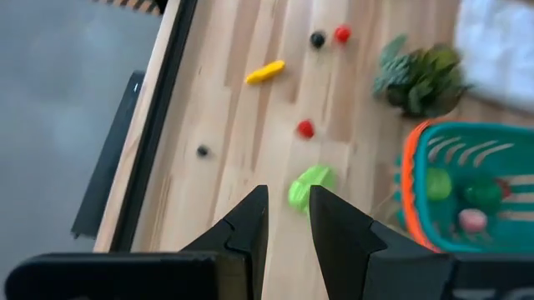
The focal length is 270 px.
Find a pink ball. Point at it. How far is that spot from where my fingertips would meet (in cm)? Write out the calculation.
Where the fingertips would meet: pixel (293, 199), depth ≈ 11.0 cm
Pink ball: pixel (473, 217), depth ≈ 38.2 cm
Forward = object depth - fingertip depth = 38.2 - 11.0 = 27.2 cm
Right of the fingertips ≈ 28.3 cm
Down from the fingertips ≈ 7.5 cm
Distance = √(forward² + right² + down²) = √(27.2² + 28.3² + 7.5²) = 40.0 cm
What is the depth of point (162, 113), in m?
0.376
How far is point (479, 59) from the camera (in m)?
0.444
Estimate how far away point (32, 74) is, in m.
1.194
